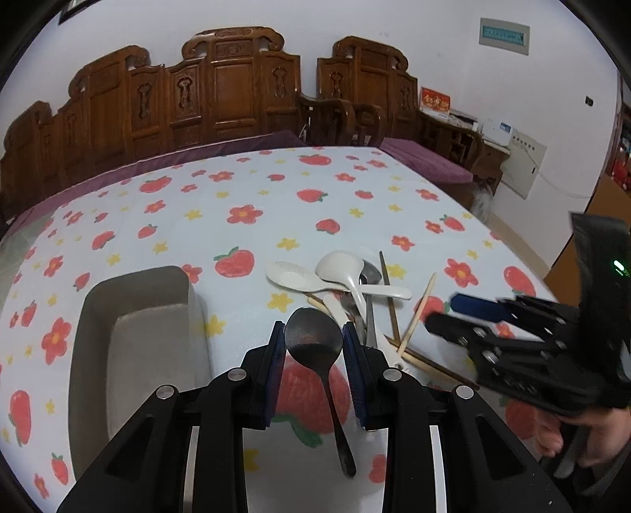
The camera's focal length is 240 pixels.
Measured from the camera, point 367,376 is 8.2 centimeters away.
Point 203,253 sits 28.8 centimeters from the camera.
Between point 218,359 and point 161,216, the one lying at greater depth is point 161,216.
Of point 377,448 and point 398,198, the one nearer the lens is point 377,448.
In camera coordinates, point 345,106 has a depth of 66.0 centimeters.
